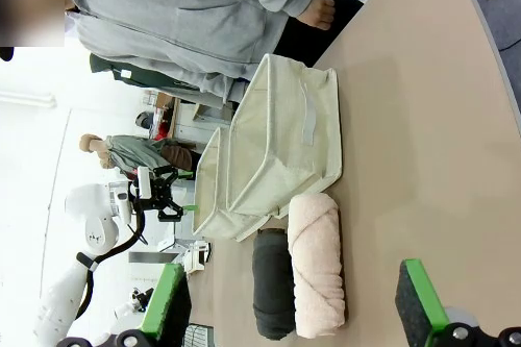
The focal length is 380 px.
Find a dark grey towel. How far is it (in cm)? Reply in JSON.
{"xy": [271, 286], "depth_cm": 64.9}
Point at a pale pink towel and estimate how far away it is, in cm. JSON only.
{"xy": [318, 265], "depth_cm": 52.6}
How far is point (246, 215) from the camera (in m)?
0.823
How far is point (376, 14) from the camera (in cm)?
57.4
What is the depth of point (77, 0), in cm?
66.0
